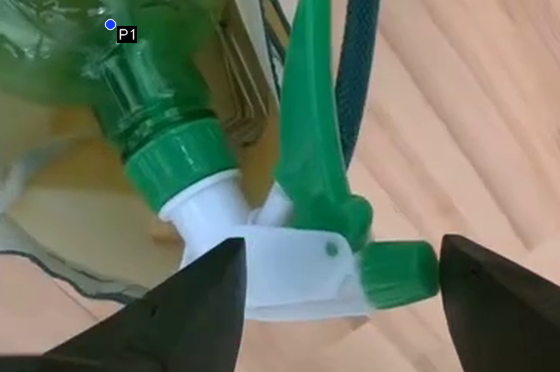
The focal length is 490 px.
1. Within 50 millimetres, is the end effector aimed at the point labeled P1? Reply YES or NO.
NO
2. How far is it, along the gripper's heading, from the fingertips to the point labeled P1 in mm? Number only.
39
